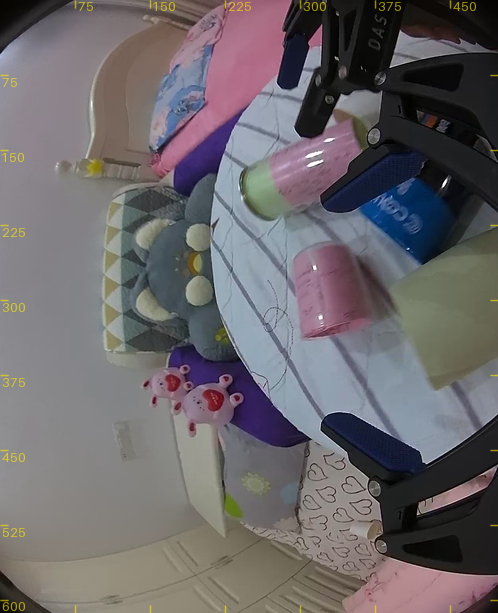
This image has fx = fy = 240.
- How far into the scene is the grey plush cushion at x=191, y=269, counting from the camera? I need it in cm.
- 76.7 centimetres from the camera.
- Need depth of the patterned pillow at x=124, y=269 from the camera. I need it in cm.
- It's roughly 82.4 centimetres from the lens.
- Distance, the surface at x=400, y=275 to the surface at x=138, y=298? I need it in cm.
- Around 79.1 centimetres.
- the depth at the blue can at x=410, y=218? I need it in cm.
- 11.6 centimetres.
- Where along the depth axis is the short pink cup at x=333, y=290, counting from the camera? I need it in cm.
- About 16.3 centimetres.
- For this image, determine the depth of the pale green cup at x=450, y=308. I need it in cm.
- The pale green cup at x=450, y=308 sits about 9.3 centimetres away.
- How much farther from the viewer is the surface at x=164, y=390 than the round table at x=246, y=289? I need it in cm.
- Around 38.7 centimetres, I think.
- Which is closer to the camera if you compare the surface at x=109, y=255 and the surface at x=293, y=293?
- The surface at x=293, y=293, it seems.
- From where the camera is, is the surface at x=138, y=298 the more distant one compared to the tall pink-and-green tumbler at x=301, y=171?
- Yes.
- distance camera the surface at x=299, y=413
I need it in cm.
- Roughly 25.4 centimetres from the viewpoint.
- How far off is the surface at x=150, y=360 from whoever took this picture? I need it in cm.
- Approximately 87.1 centimetres.
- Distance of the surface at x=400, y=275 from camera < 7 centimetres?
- No.
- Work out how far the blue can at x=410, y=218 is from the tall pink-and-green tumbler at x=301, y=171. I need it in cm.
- About 10.0 centimetres, straight-line.
